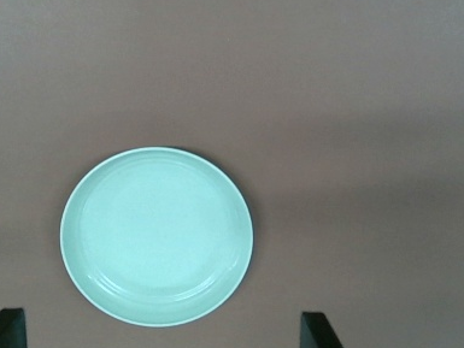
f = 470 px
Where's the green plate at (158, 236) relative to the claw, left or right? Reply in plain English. To grasp the green plate at (158, 236), the jaws have to slide left.
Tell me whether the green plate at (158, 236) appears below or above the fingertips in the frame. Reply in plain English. In the frame, the green plate at (158, 236) is above the fingertips.
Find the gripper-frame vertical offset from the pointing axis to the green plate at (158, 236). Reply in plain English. In the gripper's own frame, the vertical correction needed to align with the green plate at (158, 236) is 0.070 meters down.
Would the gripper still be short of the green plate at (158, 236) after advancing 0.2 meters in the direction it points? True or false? True
